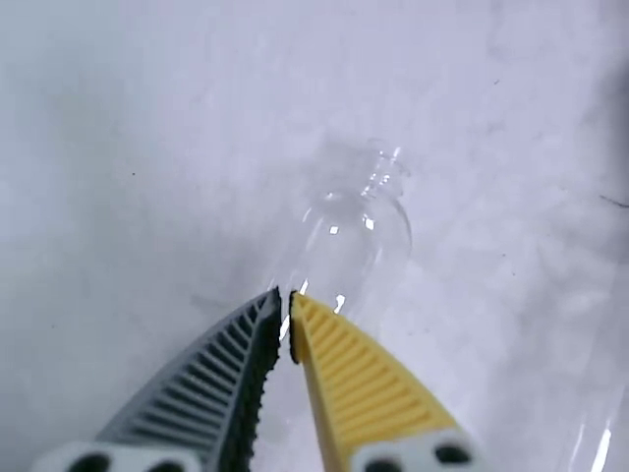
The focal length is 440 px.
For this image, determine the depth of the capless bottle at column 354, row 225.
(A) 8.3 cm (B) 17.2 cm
(B) 17.2 cm
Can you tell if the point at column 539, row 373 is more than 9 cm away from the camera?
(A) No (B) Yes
(B) Yes
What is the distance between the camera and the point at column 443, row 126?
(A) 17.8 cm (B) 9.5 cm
(A) 17.8 cm
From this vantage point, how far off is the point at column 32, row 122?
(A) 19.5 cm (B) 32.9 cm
(A) 19.5 cm
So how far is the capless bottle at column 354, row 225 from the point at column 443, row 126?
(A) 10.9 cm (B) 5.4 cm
(B) 5.4 cm
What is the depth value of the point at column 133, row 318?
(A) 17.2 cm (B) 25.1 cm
(A) 17.2 cm
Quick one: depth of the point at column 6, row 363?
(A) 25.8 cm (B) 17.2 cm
(B) 17.2 cm
